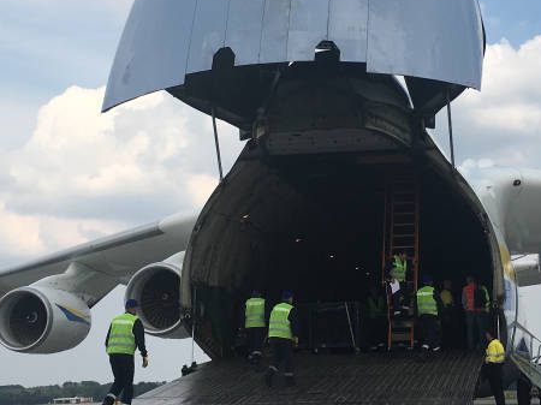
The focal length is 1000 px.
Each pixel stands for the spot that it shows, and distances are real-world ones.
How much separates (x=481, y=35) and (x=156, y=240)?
6.70m

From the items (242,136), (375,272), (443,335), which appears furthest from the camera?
(375,272)

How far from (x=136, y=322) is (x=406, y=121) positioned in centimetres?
410

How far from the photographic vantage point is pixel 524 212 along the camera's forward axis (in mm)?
15444

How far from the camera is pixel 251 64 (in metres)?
10.2

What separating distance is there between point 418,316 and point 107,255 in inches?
217

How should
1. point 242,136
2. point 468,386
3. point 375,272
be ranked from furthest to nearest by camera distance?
1. point 375,272
2. point 242,136
3. point 468,386

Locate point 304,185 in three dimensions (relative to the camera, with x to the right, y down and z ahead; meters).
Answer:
(0.53, -0.26, 15.36)

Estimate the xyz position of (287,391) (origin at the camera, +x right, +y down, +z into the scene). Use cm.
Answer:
(20, 203, 1106)

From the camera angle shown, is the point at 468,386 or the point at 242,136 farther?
the point at 242,136

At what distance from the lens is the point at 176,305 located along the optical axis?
50.4 ft

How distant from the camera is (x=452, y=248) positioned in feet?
55.2

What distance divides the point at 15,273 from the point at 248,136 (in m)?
5.37

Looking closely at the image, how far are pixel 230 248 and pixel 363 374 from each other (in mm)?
3045

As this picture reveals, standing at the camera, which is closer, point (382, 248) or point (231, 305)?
point (231, 305)

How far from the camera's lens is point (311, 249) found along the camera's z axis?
1725cm

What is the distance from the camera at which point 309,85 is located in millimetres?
12020

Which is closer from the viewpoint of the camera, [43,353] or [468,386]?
[468,386]

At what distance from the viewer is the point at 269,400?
10.6 m

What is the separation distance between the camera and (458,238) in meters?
16.5

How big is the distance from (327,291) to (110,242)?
4.55 metres

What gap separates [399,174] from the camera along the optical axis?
15106mm

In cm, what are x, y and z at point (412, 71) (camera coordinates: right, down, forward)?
(144, -133, 1004)
